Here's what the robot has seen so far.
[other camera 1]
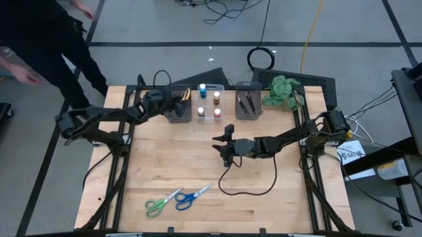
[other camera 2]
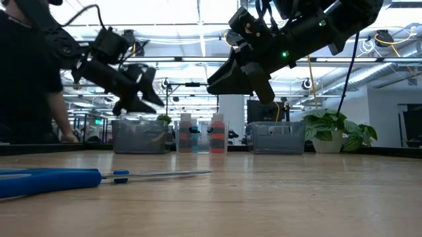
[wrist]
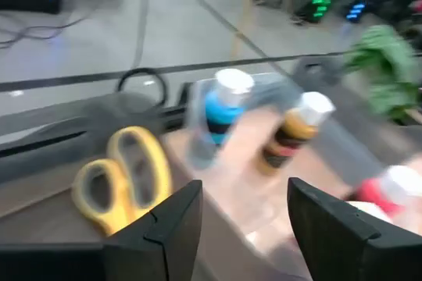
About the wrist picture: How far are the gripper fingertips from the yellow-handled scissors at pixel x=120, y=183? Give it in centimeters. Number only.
11.2

